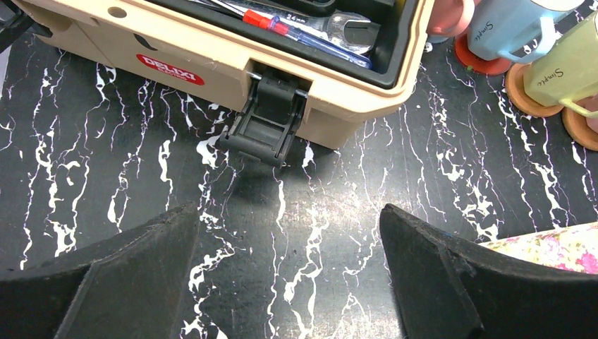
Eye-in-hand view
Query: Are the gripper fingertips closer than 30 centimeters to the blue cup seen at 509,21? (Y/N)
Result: N
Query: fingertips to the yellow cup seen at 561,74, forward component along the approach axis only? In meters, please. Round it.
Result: 0.24 meters
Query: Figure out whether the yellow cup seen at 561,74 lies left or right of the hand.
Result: right
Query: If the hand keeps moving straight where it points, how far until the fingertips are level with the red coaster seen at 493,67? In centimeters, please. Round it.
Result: 31 centimeters
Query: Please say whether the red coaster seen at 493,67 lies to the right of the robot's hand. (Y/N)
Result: Y
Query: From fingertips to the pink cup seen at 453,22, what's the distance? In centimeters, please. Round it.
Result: 35 centimeters
